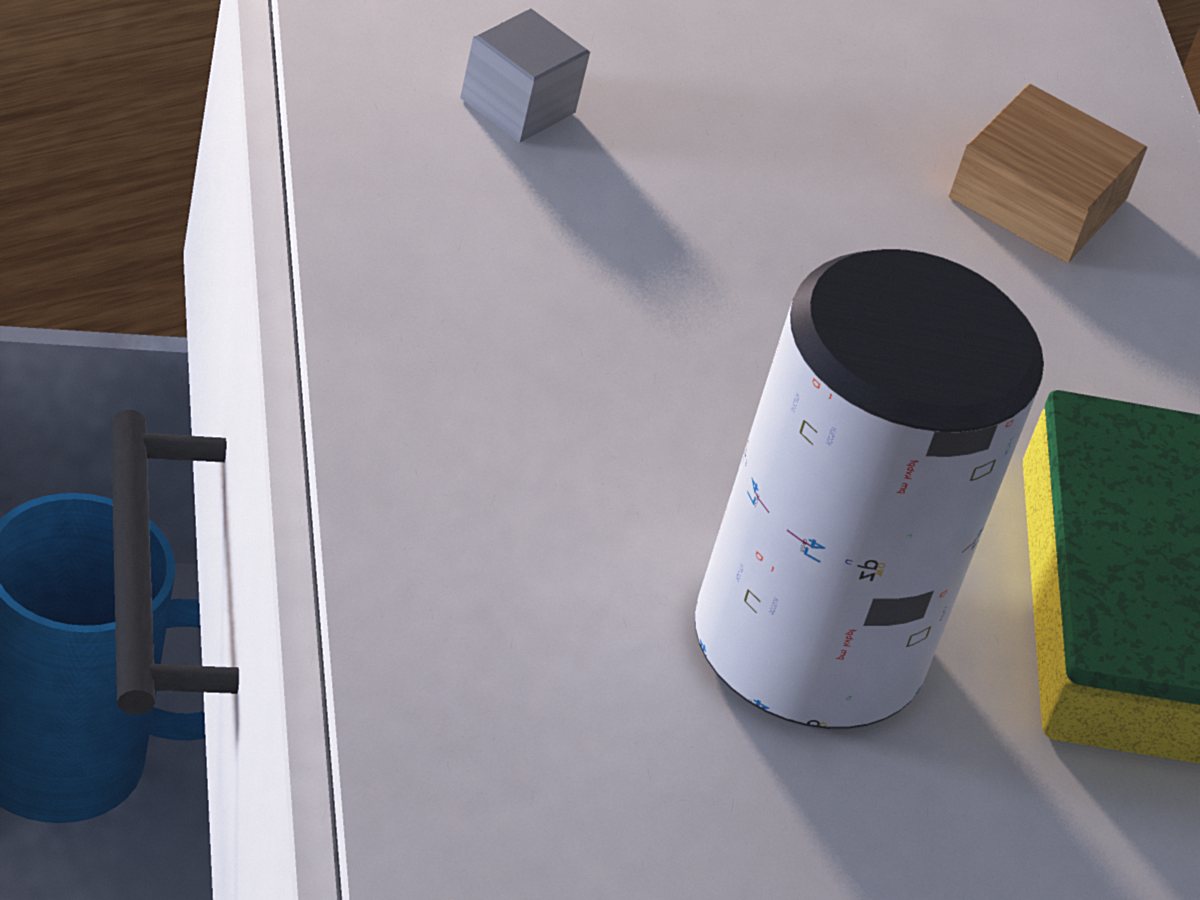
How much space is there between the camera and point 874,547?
87.3cm

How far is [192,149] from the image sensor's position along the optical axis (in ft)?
5.74

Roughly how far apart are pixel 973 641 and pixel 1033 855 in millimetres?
76

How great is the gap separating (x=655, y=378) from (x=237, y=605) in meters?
0.14

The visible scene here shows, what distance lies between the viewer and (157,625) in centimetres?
119.2

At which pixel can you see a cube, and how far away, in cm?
[524,74], 106.3 cm

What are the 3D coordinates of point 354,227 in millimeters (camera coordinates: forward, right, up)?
(1036, -74, 67)

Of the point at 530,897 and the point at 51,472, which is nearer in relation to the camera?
the point at 530,897

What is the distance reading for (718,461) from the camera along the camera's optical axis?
99.4 centimetres

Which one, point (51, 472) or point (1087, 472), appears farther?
point (51, 472)

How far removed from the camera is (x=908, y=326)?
863mm

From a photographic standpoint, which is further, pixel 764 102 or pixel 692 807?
pixel 764 102

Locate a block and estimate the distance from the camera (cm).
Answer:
[1047, 172], 108.4 cm

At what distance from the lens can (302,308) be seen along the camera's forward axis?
100.6 cm

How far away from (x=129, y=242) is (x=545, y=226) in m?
0.76

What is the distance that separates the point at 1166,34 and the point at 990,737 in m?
0.35

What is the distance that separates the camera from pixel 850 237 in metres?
1.08

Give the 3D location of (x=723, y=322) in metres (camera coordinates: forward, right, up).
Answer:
(1.038, 0.037, 0.039)

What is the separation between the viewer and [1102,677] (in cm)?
92.0
